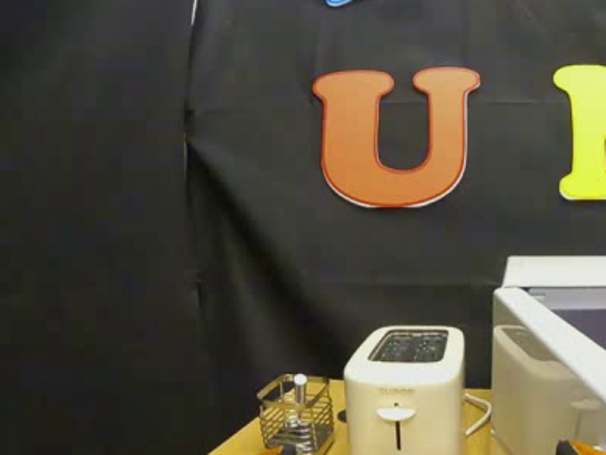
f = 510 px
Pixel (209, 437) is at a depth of 93.0 centimetres.
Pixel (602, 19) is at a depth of 78.1 centimetres.
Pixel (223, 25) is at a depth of 99.3 centimetres.
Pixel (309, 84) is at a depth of 97.0 centimetres.
